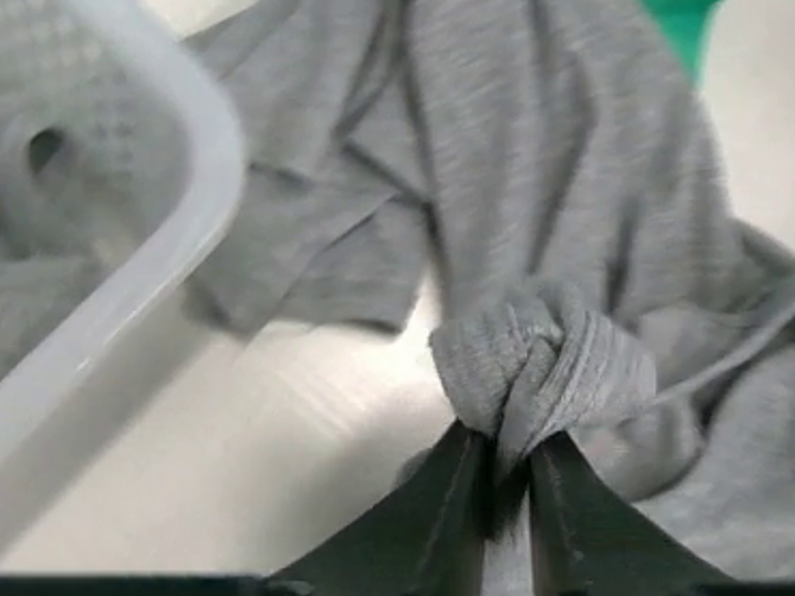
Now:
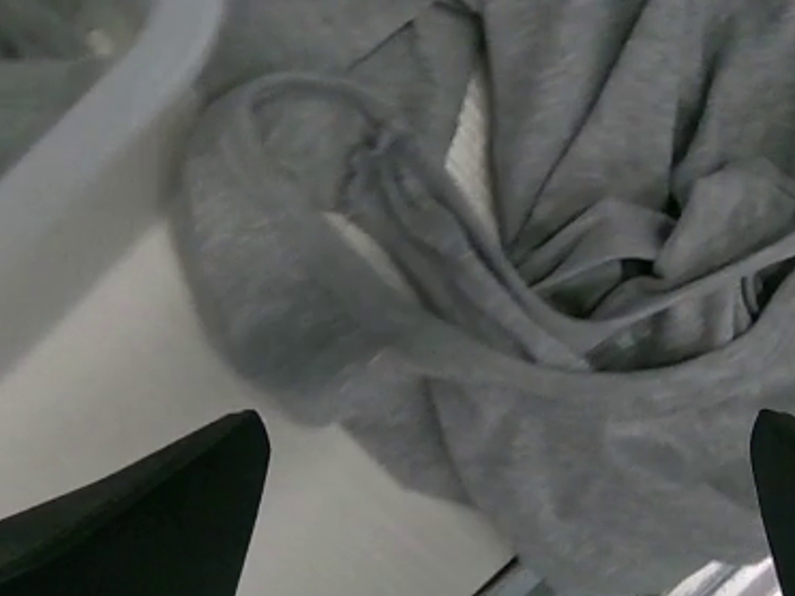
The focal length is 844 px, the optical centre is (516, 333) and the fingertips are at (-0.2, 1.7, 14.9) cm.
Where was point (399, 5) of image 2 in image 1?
[361, 202]
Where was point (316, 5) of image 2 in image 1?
[291, 206]
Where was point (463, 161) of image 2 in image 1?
[425, 324]
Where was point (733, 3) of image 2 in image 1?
[636, 181]
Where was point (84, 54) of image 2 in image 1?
[90, 255]
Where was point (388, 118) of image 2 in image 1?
[357, 292]
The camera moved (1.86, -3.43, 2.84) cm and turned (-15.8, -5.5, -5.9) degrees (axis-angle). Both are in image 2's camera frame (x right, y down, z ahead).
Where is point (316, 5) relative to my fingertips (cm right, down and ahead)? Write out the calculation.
In image 1: (291, 206)
Lens distortion: small
With the camera's turn undone = (291, 206) rotated by (15.8, 5.5, 5.9) degrees = (388, -64)
Parallax in x = 388 - 316 = 72 px
Pixels from centre = 388 - 516 = -128 px
Depth = (focal length * move right - pixels from centre * move ahead) / parallax = (844 * 1.86 - (-128) * 2.84) / 72 = (1569.84 - (-363.52)) / 72 = 1933.36 / 72 = 26.9 cm
Right of the camera = (x - centre x) * depth / focal length = (316 - 516) * 26.9 / 844 = -6.4 cm
Down from the camera = (y - centre y) * depth / focal length = (5 - 333) * 26.9 / 844 = -10.5 cm
From the fingertips = (right, down, depth) - fingertips = (-6.4, -10.5, 26.9) - (-0.2, 1.7, 14.9) = (-6.2, -12.2, 12.0) cm
Is that point where the fingertips would close? no
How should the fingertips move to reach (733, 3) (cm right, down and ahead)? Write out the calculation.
In image 1: (636, 181)
Lens distortion: small
With the camera's turn undone = (636, 181) rotated by (15.8, 5.5, 5.9) degrees = (766, -65)
Parallax in y = -65 - 3 = -68 px
Pixels from centre = -65 - 333 = -398 px
Depth = (focal length * move down - pixels from centre * move ahead) / parallax = (844 * (-3.43) - (-398) * 2.84) / (-68) = (-2894.92 - (-1130.32)) / (-68) = -1764.6 / (-68) = 25.9 cm
Right of the camera = (x - centre x) * depth / focal length = (733 - 516) * 25.9 / 844 = 6.7 cm
Down from the camera = (y - centre y) * depth / focal length = (3 - 333) * 25.9 / 844 = -10.1 cm
From the fingertips = (right, down, depth) - fingertips = (6.7, -10.1, 25.9) - (-0.2, 1.7, 14.9) = (6.9, -11.8, 11.0) cm
Is that point where the fingertips would close? no
